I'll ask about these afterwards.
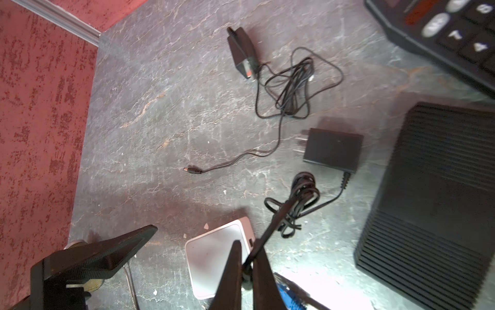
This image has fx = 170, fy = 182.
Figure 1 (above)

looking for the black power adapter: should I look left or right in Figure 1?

right

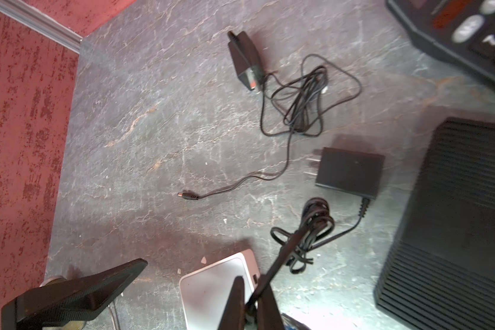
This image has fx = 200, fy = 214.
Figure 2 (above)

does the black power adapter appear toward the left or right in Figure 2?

right

